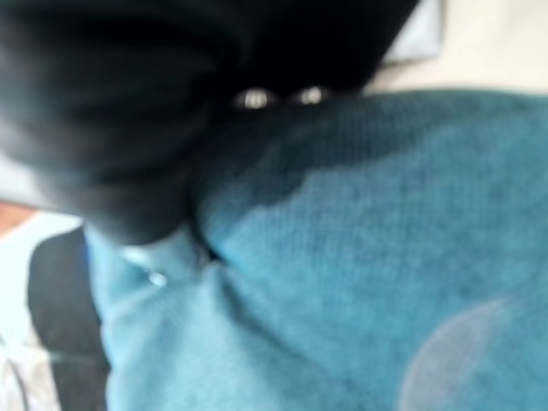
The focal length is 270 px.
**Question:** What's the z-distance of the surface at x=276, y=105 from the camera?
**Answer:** The depth is 9.2 cm.

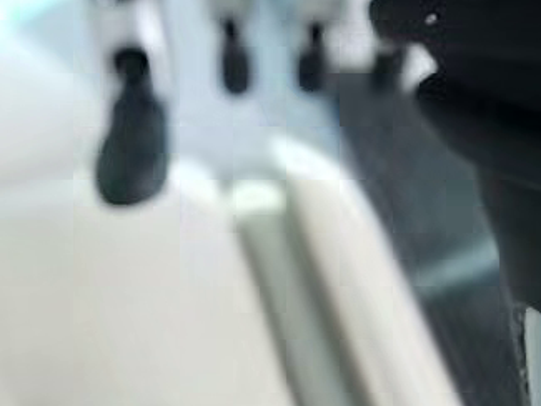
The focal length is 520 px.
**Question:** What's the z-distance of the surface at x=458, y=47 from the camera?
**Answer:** The depth is 6.7 cm.

